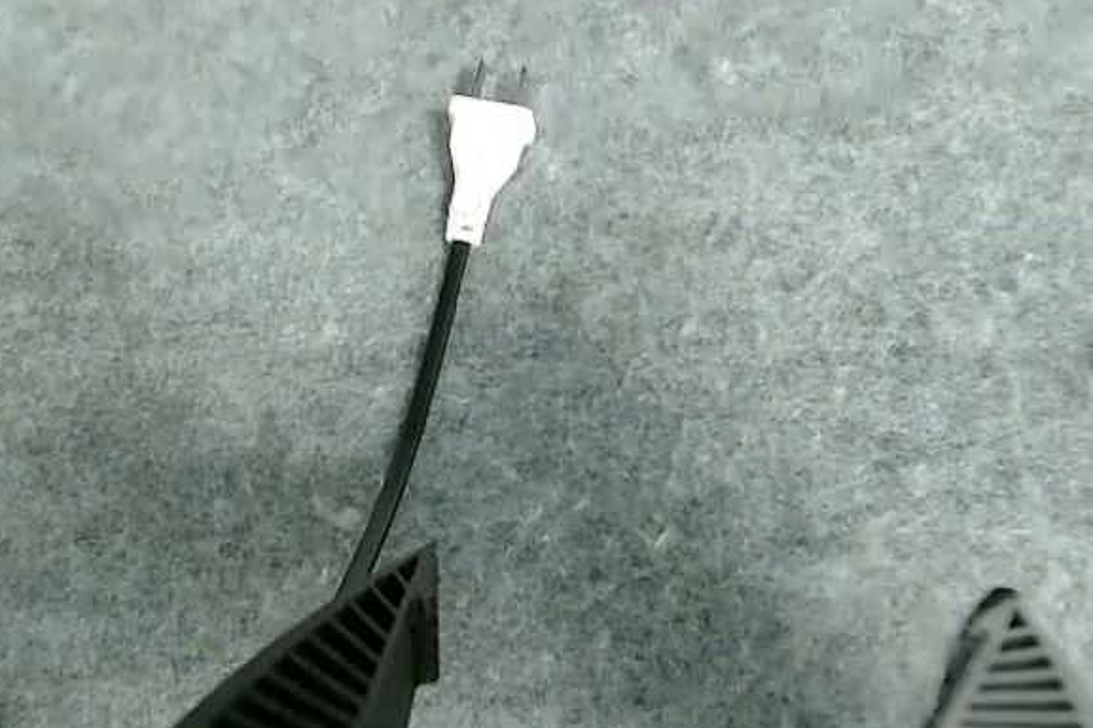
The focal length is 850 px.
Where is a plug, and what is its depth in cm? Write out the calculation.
Pixel: (493, 133)
Edges: (452, 153), (520, 155)
Size in the image = sqrt((520 - 452)**2 + (155 - 153)**2) = 68 px
Actual size ~ 1.9 cm
Distance from the camera = focal length * actual size / size in the image = 850 * 1.9 / 68 = 23.8 cm
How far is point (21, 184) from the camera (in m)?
0.26
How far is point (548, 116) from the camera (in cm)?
24.5
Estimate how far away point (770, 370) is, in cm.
22.0
